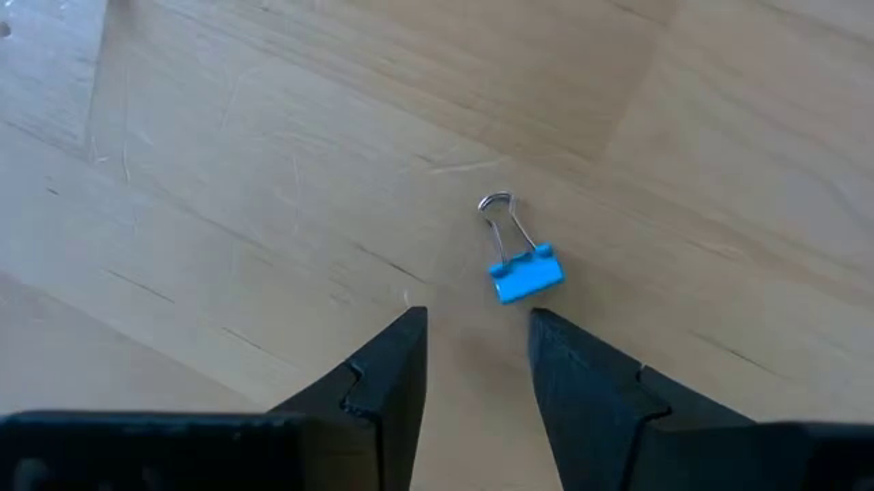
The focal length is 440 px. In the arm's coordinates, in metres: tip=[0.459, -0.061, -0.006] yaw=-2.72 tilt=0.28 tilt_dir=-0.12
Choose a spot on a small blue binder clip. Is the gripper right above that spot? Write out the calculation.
Small blue binder clip: pixel (523, 273)
Going straight down, the gripper lands at: (484, 321)
Error right in the image ≈ 0.010 m
Error up in the image ≈ 0.014 m
Image right, in the arm's axes = (cos(yaw), sin(yaw)) = (cos(-2.72), sin(-2.72)) = (-0.912, -0.409)
Image up, in the arm's axes = (-sin(yaw), cos(yaw)) = (0.409, -0.912)
Move = error right × image right + error up × image up = 0.010 × (-0.912, -0.409) + 0.014 × (0.409, -0.912) = (-0.003, -0.017) m
Target = tip + move = (0.459, -0.061) + (-0.003, -0.017) = (0.456, -0.078) m
Length of the move = √((-0.003)² + (-0.017)²) = 0.017 m
Lined up (within 0.02 m)? 0.017 < 0.02, so yes
